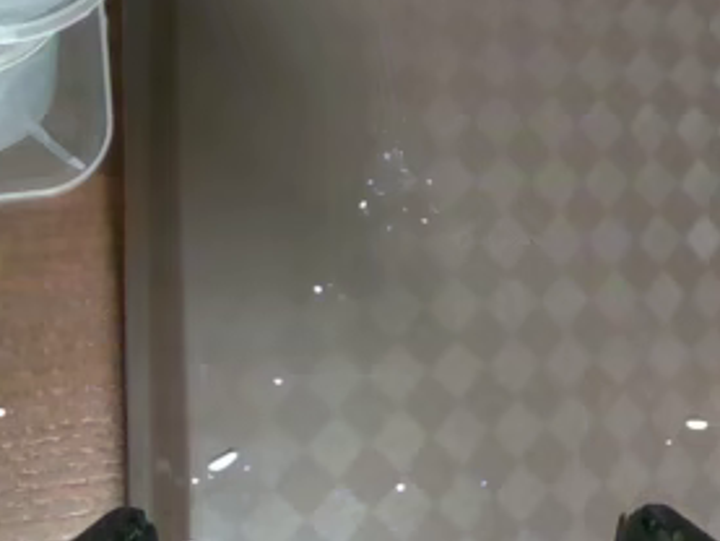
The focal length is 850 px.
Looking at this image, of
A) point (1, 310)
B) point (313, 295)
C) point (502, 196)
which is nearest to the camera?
point (1, 310)

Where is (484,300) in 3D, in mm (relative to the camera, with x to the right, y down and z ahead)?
(36, 8, 240)

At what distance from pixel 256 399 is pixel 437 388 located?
0.051 m

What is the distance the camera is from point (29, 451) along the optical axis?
0.201 metres

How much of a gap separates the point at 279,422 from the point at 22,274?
0.073 meters

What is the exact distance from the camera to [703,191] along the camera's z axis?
26.8 cm

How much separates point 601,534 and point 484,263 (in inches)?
3.38

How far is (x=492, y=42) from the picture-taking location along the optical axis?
0.249m

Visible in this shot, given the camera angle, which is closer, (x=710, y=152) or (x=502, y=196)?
(x=502, y=196)

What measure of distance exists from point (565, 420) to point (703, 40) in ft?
0.442

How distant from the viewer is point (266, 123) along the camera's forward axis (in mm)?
225

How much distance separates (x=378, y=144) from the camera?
0.234 meters

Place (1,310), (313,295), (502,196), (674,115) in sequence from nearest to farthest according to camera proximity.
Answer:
(1,310), (313,295), (502,196), (674,115)

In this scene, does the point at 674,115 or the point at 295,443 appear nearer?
the point at 295,443

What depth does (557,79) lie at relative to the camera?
0.255 m

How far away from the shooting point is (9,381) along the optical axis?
0.660 ft

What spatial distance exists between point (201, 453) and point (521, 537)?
0.093 m

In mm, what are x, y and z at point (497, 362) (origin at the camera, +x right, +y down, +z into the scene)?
(39, 26, 240)

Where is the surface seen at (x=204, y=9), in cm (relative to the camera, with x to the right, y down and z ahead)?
(-4.1, -6.9, 22.2)

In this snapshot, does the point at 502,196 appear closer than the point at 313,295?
No

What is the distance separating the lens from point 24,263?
204 millimetres

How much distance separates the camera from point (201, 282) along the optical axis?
0.215 metres

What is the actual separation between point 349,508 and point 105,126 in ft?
0.379
